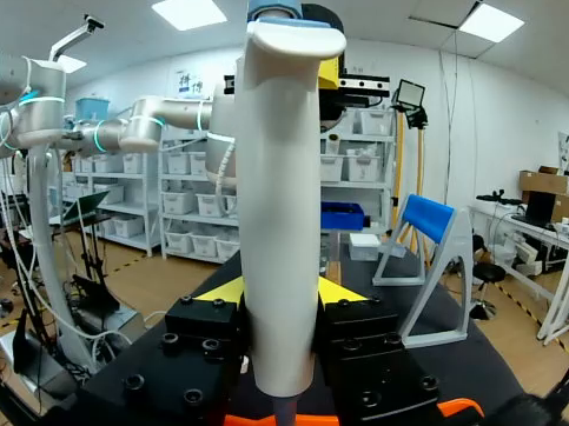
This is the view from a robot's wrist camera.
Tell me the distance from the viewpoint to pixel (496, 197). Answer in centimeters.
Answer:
182.8 centimeters
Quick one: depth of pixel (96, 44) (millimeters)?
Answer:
1920 millimeters
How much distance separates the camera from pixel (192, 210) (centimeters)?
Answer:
267.5 centimeters
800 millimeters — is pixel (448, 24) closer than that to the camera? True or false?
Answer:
false
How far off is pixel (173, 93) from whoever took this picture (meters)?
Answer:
2.792 meters
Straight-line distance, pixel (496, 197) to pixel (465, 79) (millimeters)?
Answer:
1531 millimeters
